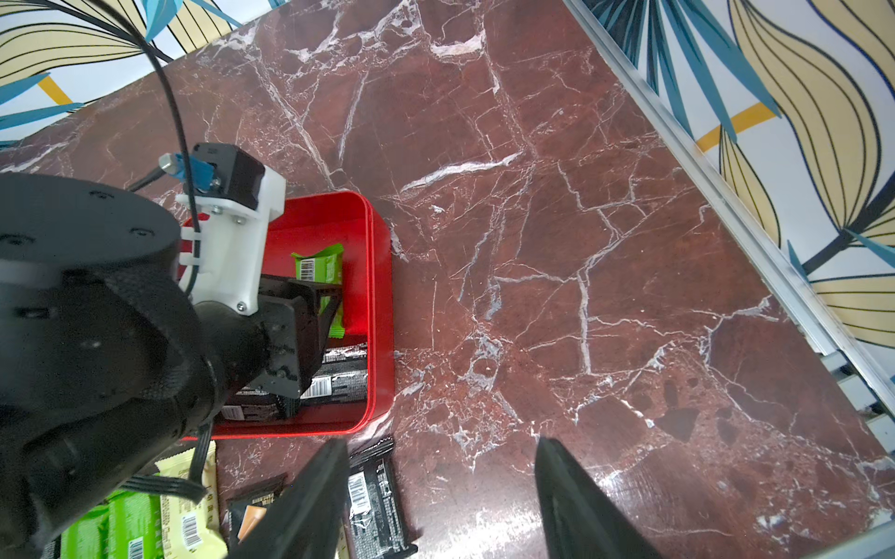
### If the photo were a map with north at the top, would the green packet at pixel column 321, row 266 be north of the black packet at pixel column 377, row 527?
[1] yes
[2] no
[1]

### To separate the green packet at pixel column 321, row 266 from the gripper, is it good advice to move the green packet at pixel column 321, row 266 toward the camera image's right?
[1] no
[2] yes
[1]

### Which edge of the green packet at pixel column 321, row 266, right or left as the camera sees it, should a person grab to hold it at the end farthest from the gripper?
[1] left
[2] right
[1]

